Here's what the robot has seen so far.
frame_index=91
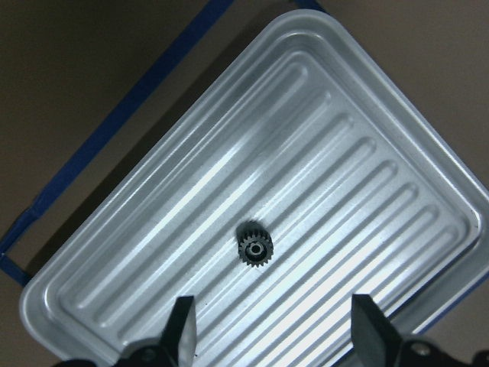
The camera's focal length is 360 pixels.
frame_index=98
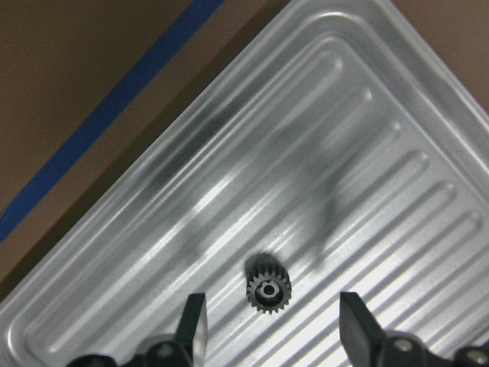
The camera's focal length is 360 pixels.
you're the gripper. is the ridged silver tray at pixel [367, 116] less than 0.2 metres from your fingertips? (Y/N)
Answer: Y.
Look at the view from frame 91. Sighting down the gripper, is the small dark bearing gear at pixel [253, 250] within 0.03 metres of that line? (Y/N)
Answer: Y.
